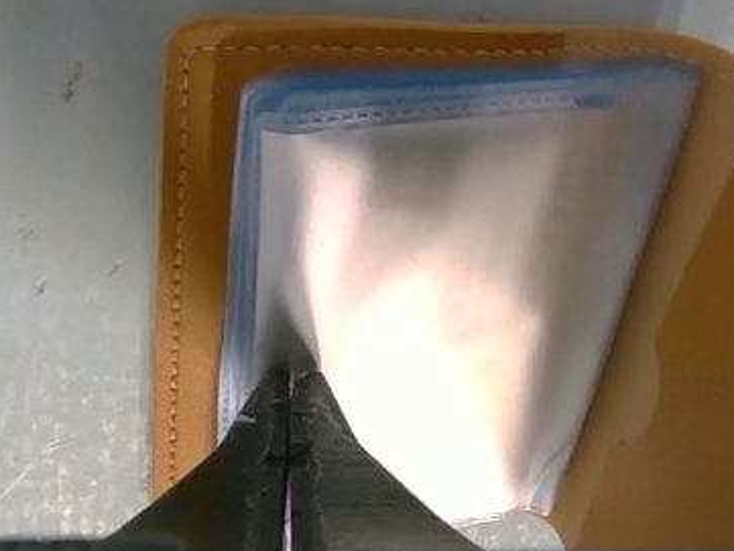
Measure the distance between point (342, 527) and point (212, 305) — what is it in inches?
2.51

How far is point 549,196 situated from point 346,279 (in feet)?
0.114

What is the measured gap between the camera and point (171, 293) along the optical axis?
0.139 metres

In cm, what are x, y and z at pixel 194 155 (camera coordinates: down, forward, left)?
(-1.7, 12.7, 2.6)

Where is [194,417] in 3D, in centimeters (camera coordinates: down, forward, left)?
(2.5, 15.3, 3.1)

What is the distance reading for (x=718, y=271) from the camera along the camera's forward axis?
0.430 ft

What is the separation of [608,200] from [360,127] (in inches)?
1.76

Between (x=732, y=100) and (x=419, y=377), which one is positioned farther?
(x=419, y=377)

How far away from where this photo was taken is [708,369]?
132mm

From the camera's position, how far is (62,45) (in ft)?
0.381

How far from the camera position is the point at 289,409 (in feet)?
0.417

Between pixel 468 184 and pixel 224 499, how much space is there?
0.219ft

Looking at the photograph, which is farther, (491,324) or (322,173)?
(491,324)

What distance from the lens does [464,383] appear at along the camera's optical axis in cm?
15.9

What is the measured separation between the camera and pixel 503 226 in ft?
0.469

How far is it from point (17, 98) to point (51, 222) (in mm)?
20

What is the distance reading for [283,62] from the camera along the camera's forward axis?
4.83 inches

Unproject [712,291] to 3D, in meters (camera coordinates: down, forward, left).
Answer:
(0.002, 0.132, -0.050)

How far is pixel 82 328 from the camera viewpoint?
0.140m

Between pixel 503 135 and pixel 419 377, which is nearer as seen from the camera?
pixel 503 135

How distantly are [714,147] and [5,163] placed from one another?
105 millimetres
